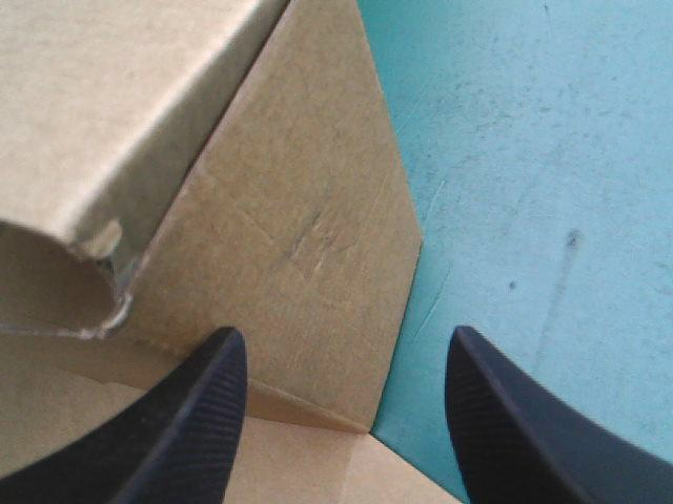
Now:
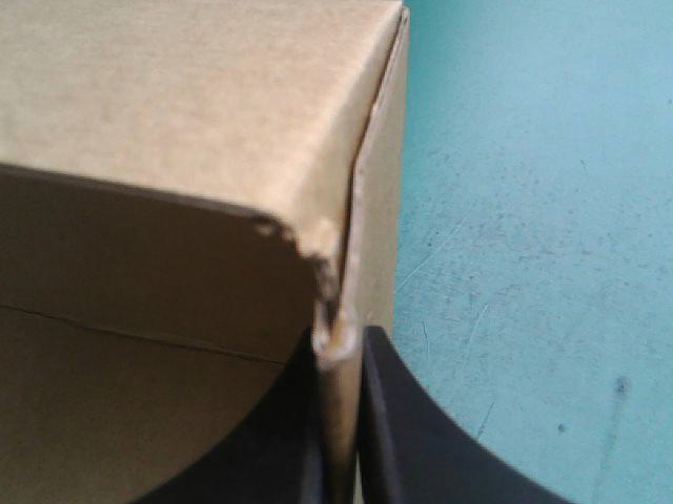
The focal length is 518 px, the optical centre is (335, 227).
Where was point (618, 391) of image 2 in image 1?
[570, 244]
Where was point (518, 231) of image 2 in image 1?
[476, 99]
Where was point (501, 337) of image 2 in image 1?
[457, 210]
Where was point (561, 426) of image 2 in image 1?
[511, 284]
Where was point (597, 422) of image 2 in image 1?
[547, 275]
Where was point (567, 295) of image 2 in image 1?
[523, 157]
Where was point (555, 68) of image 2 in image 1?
out of view
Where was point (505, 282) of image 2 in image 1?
[462, 155]
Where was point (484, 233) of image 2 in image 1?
[441, 107]
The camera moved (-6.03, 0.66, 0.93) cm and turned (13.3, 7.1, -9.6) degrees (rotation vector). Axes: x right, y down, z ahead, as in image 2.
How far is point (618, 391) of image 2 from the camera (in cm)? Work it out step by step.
Same point in image 1: (570, 244)
Lens distortion: small
Corrected for the turn = (570, 244) rotated by (-13.3, -7.1, 9.6) degrees = (489, 398)
Parallax in x = 489 - 618 = -129 px
Pixels from centre = 489 - 335 = 154 px
Depth = (focal length · move right - pixels from centre · move ahead) / parallax = (518 · (-6.03) - 154 · 0.93) / (-129) = (-3123.54 - 143.22) / (-129) = -3266.76 / (-129) = 25.3 cm
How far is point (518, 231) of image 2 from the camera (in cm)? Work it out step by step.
Same point in image 1: (476, 99)
Lens distortion: small
Corrected for the turn = (476, 99) rotated by (-13.3, -7.1, 9.6) degrees = (415, 242)
Parallax in x = 415 - 518 = -103 px
Pixels from centre = 415 - 335 = 80 px
Depth = (focal length · move right - pixels from centre · move ahead) / parallax = (518 · (-6.03) - 80 · 0.93) / (-103) = (-3123.54 - 74.4) / (-103) = -3197.94 / (-103) = 31.0 cm
